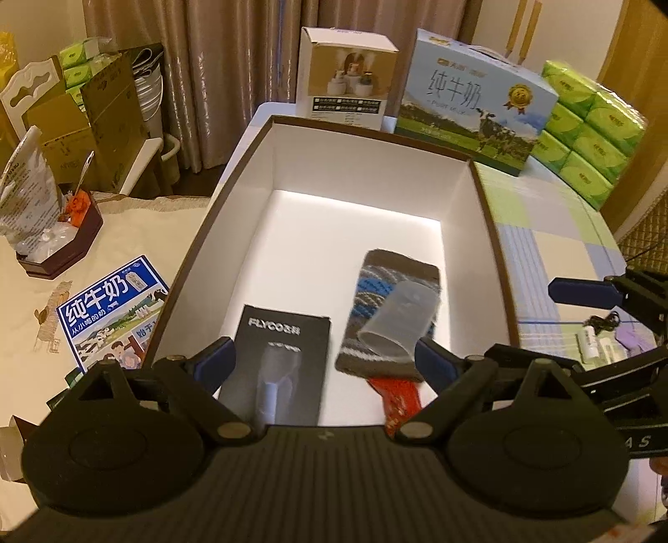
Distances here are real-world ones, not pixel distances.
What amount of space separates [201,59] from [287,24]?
434 mm

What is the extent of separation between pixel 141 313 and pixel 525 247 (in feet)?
2.133

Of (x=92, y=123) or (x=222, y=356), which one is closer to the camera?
(x=222, y=356)

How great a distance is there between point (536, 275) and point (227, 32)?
1470mm

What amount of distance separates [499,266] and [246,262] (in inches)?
10.33

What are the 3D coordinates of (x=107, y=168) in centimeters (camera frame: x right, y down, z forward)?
(-68.8, -30.2, 77.0)

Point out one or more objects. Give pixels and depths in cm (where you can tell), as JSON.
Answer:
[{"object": "small white carton", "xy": [347, 74], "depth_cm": 40.0}, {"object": "red packet", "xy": [396, 400], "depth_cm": 24.8}, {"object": "clear plastic cup", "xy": [396, 321]}, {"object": "black FLYCO carton", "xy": [284, 359], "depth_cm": 24.0}, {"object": "striped knitted sock", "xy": [388, 287], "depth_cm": 31.1}, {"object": "milk carry-box", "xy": [472, 108], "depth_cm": 45.5}]

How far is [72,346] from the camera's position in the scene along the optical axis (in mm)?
390

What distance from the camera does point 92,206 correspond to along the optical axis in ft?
2.194

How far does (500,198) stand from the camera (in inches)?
18.83

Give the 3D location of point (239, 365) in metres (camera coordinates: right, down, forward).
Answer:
(-0.068, 0.081, 0.232)

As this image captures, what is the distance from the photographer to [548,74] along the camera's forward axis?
0.444 metres

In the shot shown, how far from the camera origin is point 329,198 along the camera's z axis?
1.380 feet

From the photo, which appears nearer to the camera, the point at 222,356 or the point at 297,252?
the point at 222,356

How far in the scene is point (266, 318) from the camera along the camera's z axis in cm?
26.0

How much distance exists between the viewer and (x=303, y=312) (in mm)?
319

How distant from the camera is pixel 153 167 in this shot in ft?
3.644

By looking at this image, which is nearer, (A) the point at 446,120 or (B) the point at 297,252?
(B) the point at 297,252
